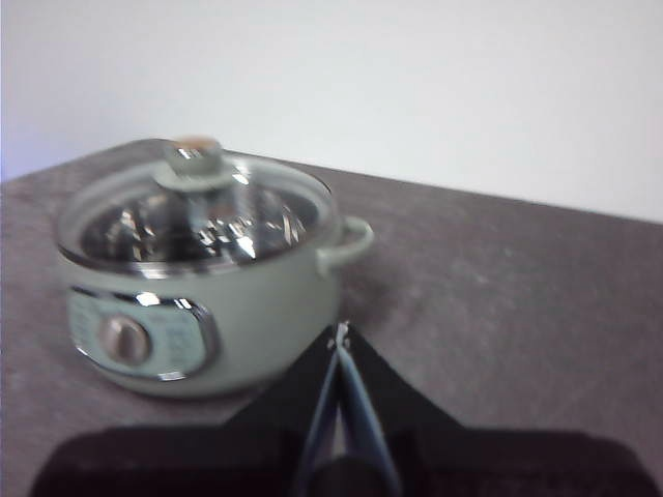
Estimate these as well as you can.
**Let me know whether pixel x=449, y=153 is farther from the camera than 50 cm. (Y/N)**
Y

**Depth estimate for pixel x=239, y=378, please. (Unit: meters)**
0.371 m

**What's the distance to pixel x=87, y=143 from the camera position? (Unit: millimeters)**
1155 mm

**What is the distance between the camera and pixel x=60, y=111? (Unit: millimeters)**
1146 mm

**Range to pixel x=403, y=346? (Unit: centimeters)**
46.1 cm

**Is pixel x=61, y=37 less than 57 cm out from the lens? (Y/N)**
N

